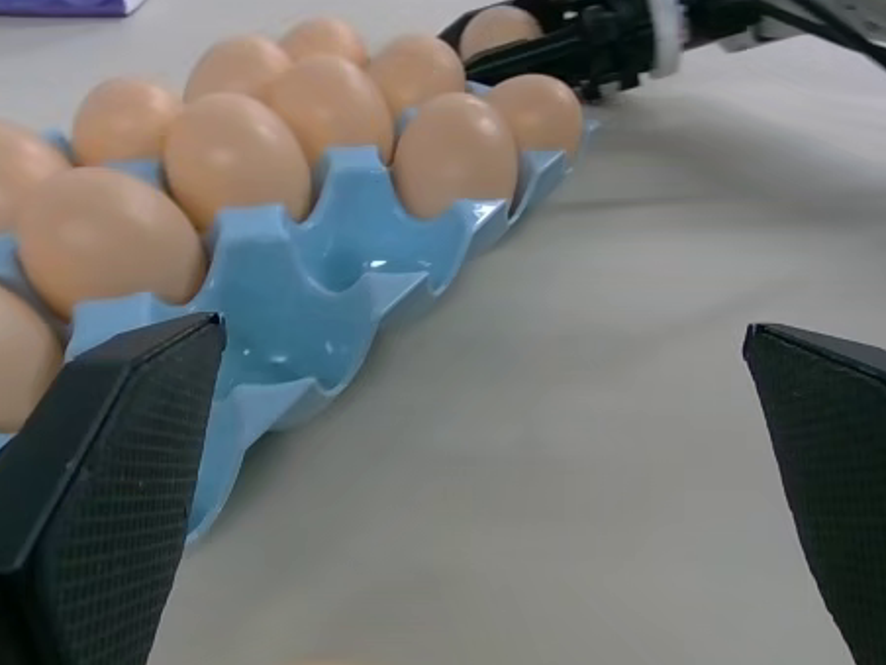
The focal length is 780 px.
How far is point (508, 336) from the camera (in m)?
0.235
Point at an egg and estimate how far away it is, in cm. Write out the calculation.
Pixel: (100, 234)
Endpoints: (19, 249), (192, 228)
Apparent size = √((192 - 19)² + (249 - 228)²) = 174 px
True size ≈ 4.1 cm
Distance from the camera = focal length · true size / apparent size = 780 · 4.1 / 174 = 18.4 cm
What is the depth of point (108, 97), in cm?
22.7
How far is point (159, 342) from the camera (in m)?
0.085
